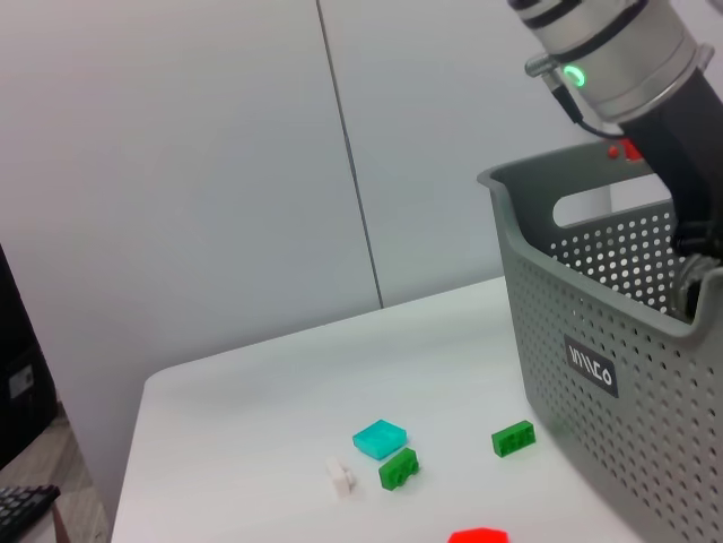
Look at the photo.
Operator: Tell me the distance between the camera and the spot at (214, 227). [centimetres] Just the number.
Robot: 81.2
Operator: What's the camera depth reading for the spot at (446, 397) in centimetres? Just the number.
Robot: 61.6
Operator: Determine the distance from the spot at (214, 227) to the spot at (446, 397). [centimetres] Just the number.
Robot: 36.1
